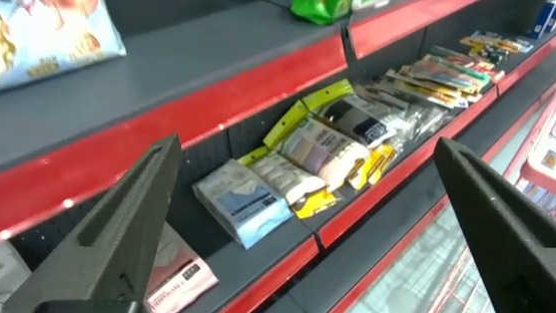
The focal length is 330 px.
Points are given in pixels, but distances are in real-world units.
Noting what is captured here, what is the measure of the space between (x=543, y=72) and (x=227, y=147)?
1.931 metres

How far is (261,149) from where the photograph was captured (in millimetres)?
843

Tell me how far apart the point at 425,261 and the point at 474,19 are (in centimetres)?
94.7

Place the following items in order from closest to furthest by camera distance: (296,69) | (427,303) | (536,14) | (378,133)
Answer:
(296,69) < (378,133) < (427,303) < (536,14)

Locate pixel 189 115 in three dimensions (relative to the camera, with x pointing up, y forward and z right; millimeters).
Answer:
(36, 295, -79)

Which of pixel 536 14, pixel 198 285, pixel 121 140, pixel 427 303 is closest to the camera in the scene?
pixel 121 140

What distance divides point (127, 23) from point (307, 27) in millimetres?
227

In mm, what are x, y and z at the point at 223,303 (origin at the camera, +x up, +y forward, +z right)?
(-254, 564, -94)

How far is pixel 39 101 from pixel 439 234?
1289 millimetres

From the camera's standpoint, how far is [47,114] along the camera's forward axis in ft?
0.884

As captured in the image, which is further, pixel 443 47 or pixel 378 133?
pixel 443 47

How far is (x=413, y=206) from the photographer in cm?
116.4

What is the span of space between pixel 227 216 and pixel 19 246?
365 mm

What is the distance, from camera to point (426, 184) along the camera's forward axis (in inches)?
48.63

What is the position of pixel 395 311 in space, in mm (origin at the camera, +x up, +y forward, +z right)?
(-492, 1026, 370)

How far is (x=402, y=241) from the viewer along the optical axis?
3.518ft

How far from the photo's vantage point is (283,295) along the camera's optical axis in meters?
0.940

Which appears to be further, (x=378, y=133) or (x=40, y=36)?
(x=378, y=133)

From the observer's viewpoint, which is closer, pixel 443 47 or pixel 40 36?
pixel 40 36

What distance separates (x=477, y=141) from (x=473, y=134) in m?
0.041

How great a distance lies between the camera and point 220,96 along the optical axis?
0.309m

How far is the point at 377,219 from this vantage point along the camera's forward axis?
3.671 ft

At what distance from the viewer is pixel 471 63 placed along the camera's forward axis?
115.2 cm
